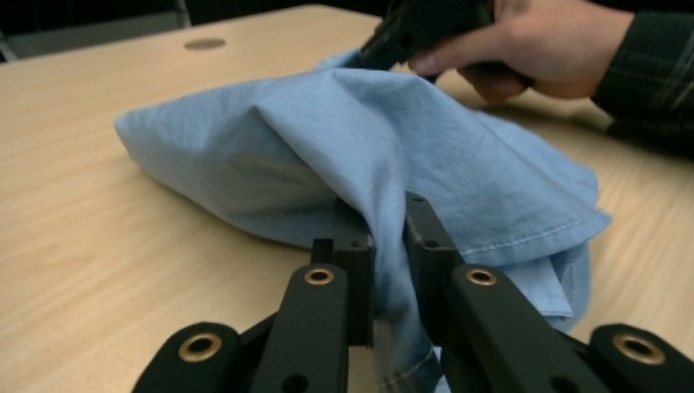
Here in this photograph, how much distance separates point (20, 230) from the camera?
0.589 feet

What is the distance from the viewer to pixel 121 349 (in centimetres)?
13.1

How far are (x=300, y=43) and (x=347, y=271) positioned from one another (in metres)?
0.410

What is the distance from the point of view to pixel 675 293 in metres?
0.151

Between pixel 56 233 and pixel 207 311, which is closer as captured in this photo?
pixel 207 311

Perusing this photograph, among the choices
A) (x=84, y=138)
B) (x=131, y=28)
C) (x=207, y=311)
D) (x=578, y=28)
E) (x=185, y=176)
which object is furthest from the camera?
(x=131, y=28)

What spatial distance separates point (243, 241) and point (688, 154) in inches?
11.37

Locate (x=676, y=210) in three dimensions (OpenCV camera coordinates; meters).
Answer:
(0.180, 0.008, 0.192)

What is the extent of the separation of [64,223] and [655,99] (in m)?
0.348

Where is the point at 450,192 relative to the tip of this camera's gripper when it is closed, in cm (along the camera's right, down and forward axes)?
(2.5, -0.9, 0.4)

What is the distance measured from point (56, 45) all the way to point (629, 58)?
2.085 meters

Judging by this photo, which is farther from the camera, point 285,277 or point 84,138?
point 84,138

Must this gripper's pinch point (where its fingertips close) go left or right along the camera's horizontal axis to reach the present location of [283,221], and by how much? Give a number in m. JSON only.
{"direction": "left", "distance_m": 0.038}

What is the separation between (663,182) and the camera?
0.212 metres

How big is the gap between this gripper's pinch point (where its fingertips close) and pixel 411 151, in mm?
27

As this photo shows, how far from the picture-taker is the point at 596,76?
22.7 cm

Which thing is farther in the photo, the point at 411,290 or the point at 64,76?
the point at 64,76

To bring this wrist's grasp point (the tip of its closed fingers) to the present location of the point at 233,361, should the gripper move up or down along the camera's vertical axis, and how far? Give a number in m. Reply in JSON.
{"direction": "down", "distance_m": 0.018}

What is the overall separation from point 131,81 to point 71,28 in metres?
1.755

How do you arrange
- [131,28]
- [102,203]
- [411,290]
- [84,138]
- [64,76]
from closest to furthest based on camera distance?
[411,290], [102,203], [84,138], [64,76], [131,28]

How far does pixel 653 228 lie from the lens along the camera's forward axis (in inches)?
7.15

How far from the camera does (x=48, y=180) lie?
0.212m

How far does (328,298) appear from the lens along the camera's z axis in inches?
2.52

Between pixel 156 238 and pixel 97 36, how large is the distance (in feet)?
6.546

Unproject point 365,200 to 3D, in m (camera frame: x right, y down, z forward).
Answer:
(0.005, 0.001, 0.089)

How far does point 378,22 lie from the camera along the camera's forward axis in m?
0.504

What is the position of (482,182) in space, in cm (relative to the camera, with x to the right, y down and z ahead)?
(4.4, -0.5, 11.6)
